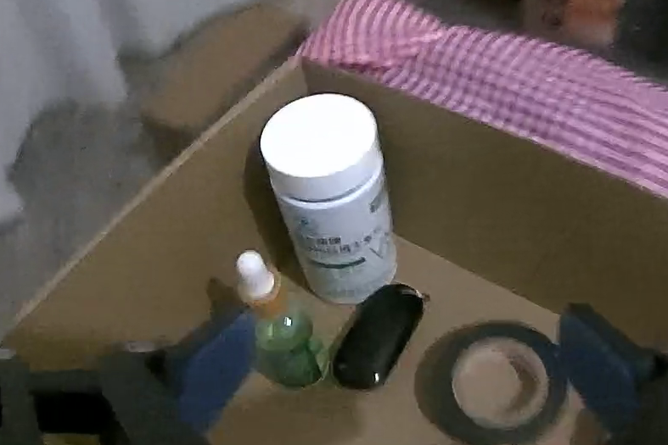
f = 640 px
width of the black oval case in scene	3.3 cm
the black oval case real-world length	6.7 cm
the black oval case camera range	33.3 cm
